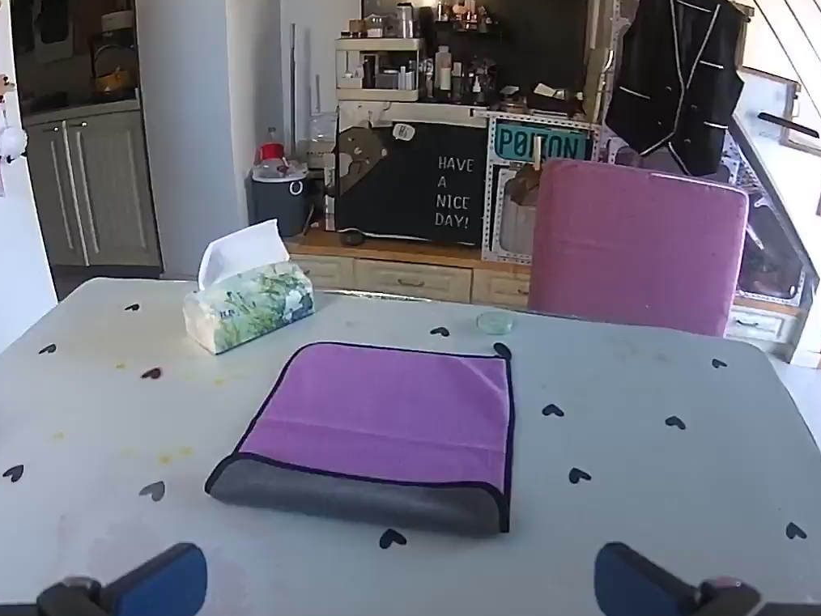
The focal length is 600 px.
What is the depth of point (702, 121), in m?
1.780
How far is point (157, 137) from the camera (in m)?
2.268
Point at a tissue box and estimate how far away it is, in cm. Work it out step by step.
Location: (241, 307)
Edges: (187, 329), (309, 280)
Apparent span = √((309 - 187)² + (329 - 280)²) = 131 px
Actual span ≈ 19.3 cm
Distance = focal length × actual span / apparent span = 600 × 19.3 / 131 = 88.4 cm
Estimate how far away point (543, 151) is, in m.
2.052
